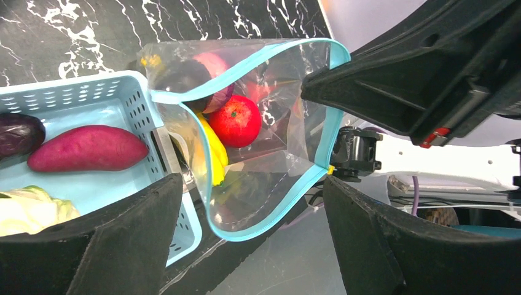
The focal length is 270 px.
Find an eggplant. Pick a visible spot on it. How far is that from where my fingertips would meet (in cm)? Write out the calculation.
Where the fingertips would meet: at (251, 181), depth ≈ 14.9 cm
Eggplant: at (19, 131), depth ≈ 25.1 cm
Ahead = object depth - fingertip depth = 25.1 - 14.9 = 10.2 cm
Right of the fingertips ≈ -22.4 cm
Down from the fingertips ≈ -3.5 cm
Total distance = sqrt(ahead^2 + right^2 + down^2) = sqrt(10.2^2 + (-22.4)^2 + (-3.5)^2) = 24.9 cm
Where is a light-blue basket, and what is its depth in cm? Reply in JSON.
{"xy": [92, 92], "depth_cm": 29.0}
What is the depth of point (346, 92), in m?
0.18
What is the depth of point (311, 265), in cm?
52.6
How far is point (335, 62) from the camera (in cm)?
17.7
